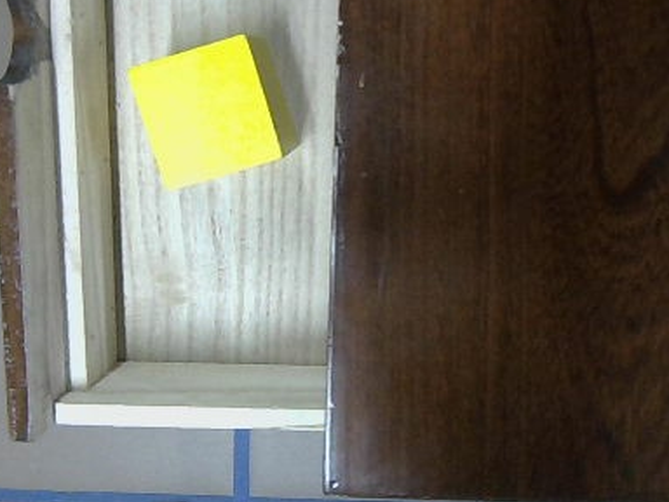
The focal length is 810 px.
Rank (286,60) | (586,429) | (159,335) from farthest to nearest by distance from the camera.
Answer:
(159,335)
(286,60)
(586,429)

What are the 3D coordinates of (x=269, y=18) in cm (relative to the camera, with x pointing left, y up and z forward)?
(2.9, 10.3, 35.5)

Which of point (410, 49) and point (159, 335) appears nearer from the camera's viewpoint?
point (410, 49)

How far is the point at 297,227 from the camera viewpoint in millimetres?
374

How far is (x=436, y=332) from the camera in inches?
11.43

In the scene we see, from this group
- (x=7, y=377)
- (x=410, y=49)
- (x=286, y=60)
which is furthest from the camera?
(x=286, y=60)

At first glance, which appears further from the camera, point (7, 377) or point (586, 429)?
point (7, 377)

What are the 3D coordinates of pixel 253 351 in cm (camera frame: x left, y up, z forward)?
(3.8, -4.8, 38.8)

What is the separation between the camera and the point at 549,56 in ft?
0.886

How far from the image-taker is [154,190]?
374 millimetres

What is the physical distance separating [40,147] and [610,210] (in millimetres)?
218

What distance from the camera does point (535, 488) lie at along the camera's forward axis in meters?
0.302

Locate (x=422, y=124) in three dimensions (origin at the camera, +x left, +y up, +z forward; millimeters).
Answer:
(-30, 43, 275)

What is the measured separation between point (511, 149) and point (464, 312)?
6.1 centimetres

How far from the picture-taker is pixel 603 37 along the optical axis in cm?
26.8

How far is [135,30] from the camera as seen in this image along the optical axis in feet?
1.179

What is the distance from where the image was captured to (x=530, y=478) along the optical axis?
0.302 metres

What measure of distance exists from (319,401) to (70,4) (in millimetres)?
190

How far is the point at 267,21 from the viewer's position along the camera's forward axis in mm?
355

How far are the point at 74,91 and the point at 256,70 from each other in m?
0.077

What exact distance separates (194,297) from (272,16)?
13.4cm

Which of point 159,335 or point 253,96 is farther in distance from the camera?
point 159,335

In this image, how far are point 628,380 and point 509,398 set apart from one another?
4.4 cm
